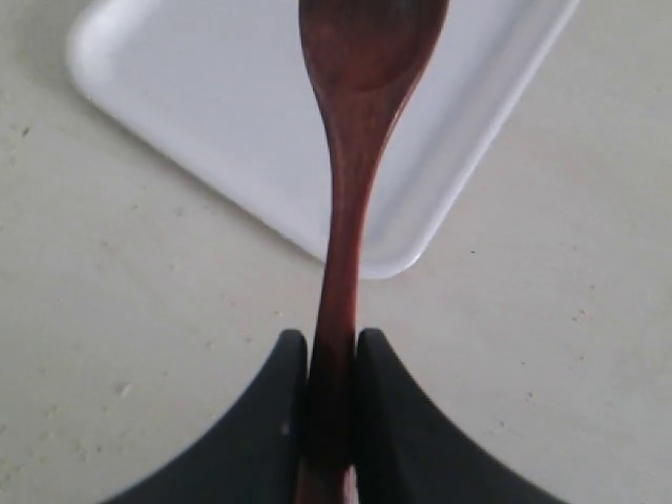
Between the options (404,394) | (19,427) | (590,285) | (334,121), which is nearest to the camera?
(404,394)

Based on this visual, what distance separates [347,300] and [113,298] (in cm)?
16.3

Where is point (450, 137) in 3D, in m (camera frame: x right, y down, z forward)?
(0.064, -0.052, 0.281)

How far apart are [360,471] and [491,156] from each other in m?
0.219

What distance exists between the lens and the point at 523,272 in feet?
0.890

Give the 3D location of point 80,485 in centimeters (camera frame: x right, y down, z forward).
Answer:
(-10.3, 10.3, 21.2)

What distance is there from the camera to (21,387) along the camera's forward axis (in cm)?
21.6

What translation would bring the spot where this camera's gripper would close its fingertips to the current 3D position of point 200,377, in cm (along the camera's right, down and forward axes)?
(-5.8, 3.2, 10.9)

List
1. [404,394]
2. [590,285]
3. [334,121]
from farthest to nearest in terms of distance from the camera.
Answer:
[590,285] → [334,121] → [404,394]

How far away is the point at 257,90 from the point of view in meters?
0.266

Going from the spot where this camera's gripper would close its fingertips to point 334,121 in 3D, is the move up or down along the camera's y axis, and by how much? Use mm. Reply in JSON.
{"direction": "up", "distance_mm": 56}

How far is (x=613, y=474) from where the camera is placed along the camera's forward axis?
252mm

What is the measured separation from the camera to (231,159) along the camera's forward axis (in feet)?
0.836

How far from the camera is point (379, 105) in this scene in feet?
0.370

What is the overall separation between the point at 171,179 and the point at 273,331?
0.087m

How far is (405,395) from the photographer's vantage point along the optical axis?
8.9 centimetres

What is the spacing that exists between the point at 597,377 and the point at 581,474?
1.85 inches

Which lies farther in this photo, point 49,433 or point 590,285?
point 590,285

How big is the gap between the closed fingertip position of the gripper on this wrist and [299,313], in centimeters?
12.5

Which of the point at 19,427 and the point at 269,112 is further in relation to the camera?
the point at 269,112

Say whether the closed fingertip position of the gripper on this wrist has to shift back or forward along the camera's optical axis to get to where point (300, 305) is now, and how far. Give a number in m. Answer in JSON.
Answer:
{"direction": "forward", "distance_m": 0.125}

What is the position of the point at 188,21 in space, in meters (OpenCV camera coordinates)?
(-0.074, -0.108, 0.268)

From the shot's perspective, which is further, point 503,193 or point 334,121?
point 503,193

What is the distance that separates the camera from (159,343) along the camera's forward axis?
230 millimetres

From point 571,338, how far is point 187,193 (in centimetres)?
20.6

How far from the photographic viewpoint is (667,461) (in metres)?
0.259

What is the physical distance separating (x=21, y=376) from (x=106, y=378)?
0.109ft
